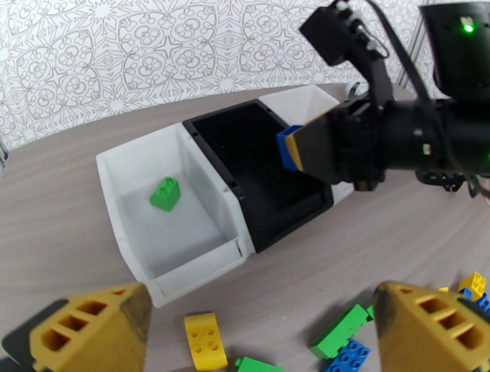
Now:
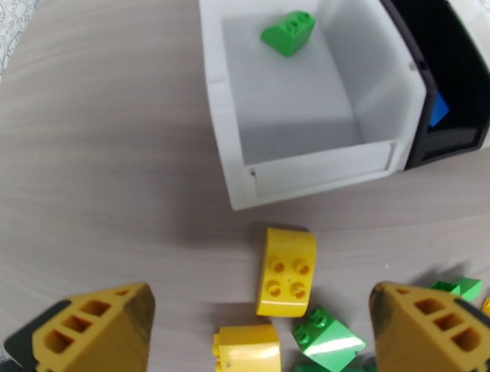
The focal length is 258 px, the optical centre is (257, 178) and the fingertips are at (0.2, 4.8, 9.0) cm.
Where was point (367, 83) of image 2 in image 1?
[215, 209]
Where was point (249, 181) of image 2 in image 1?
[157, 288]
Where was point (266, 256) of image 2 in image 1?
[186, 332]
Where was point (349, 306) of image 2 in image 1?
[267, 352]
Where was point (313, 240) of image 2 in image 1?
[213, 315]
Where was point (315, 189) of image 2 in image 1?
[197, 283]
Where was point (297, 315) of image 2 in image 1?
[224, 364]
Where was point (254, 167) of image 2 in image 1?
[156, 280]
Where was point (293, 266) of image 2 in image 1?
[203, 331]
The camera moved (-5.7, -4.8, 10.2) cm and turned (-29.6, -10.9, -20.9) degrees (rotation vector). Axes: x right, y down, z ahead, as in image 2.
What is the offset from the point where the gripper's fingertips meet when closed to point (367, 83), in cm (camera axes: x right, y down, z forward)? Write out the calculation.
Match in image 1: (215, 209)
Lens distortion: too large to triangulate
Depth by eye ≈ 16.4 cm
Right of the camera ≈ 8.0 cm
Down from the camera ≈ -6.9 cm
From the fingertips = (right, down, depth) − fingertips = (8.0, -6.9, 16.4) − (0.2, 4.8, 9.0) = (7.8, -11.7, 7.4) cm
Between the fingers? no
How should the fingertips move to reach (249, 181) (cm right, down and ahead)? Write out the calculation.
Match in image 1: (157, 288)
Lens distortion: too large to triangulate
Depth by eye ≈ 13.6 cm
Right of the camera = (x − centre x) × depth ÷ focal length = (249 − 257) × 13.6 ÷ 258 = -0.4 cm
Down from the camera = (y − centre y) × depth ÷ focal length = (181 − 178) × 13.6 ÷ 258 = 0.2 cm
From the fingertips = (right, down, depth) − fingertips = (-0.4, 0.2, 13.6) − (0.2, 4.8, 9.0) = (-0.6, -4.6, 4.6) cm
Between the fingers? no
